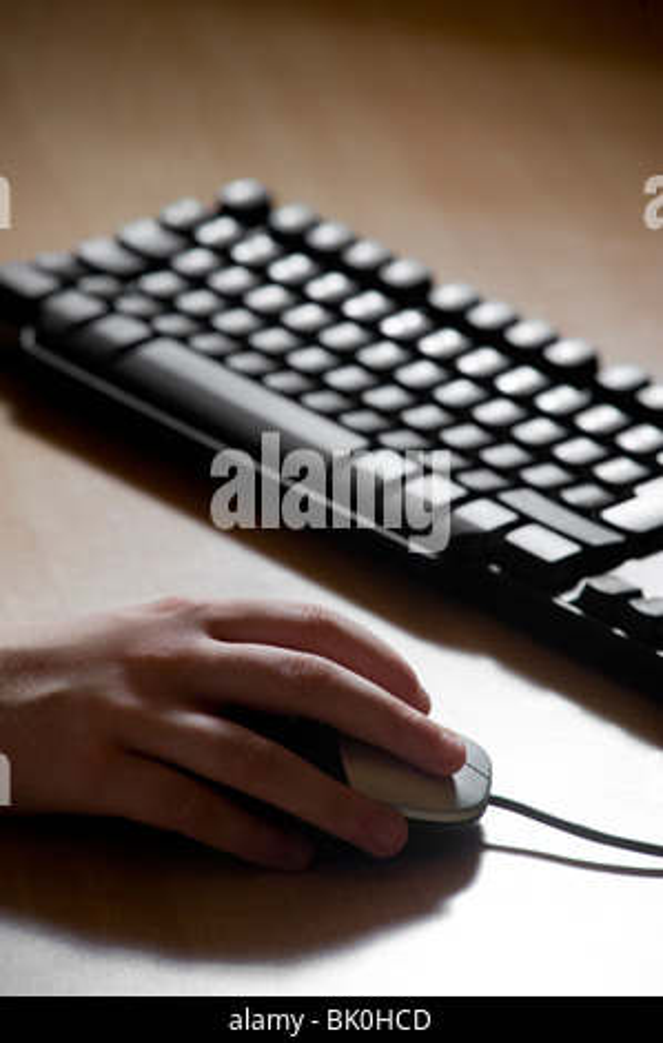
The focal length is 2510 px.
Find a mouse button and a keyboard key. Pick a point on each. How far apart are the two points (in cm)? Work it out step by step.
Mouse button: pixel (411, 784), depth ≈ 86.8 cm
Keyboard key: pixel (227, 400), depth ≈ 108.7 cm
Offset in the image plane ≈ 16.1 cm
Depth offset = 108.7 - 86.8 = 21.9 cm
Straight-line distance = sqrt(offset in the image plane^2 + depth offset^2) = sqrt(16.1^2 + 21.9^2) = 27.2 cm
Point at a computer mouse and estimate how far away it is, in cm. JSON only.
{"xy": [389, 773], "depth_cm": 87.0}
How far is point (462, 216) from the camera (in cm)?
129.6
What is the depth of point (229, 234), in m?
1.226
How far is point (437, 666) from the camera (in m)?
0.967
